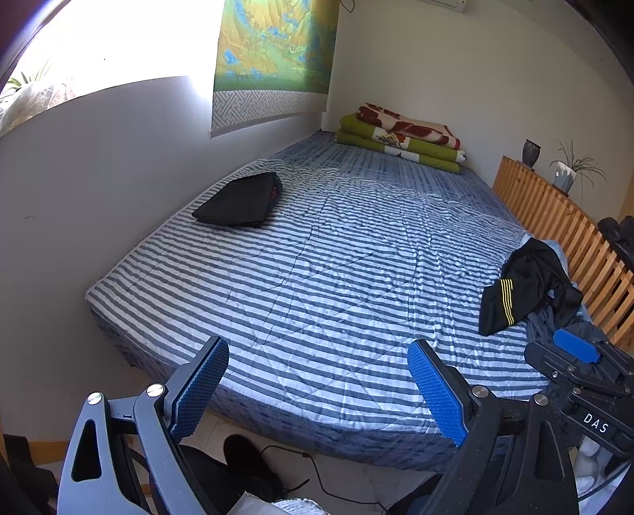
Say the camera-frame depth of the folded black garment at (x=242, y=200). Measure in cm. 64.5 centimeters
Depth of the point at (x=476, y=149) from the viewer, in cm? 157.7 centimeters
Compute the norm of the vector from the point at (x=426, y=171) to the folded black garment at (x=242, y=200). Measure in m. 1.202 meters
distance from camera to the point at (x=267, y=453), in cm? 53.0 centimeters
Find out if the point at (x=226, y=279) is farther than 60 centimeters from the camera no
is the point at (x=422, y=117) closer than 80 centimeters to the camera no
